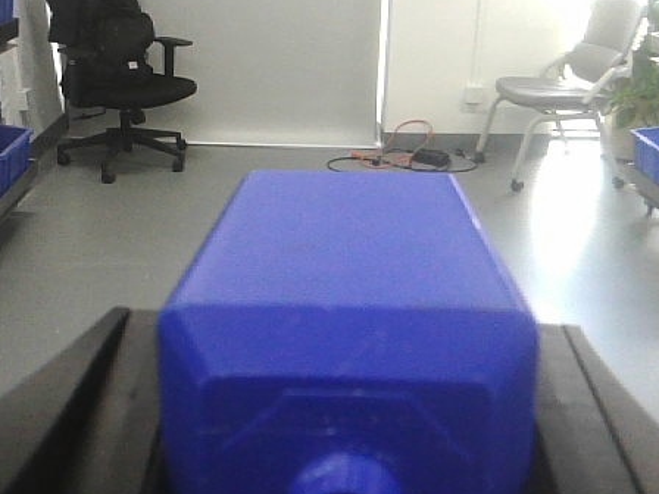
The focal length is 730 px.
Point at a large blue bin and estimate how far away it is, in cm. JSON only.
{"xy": [349, 334], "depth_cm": 7.8}
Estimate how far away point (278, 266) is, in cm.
9.1
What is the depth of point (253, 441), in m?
0.076
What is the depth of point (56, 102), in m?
3.391
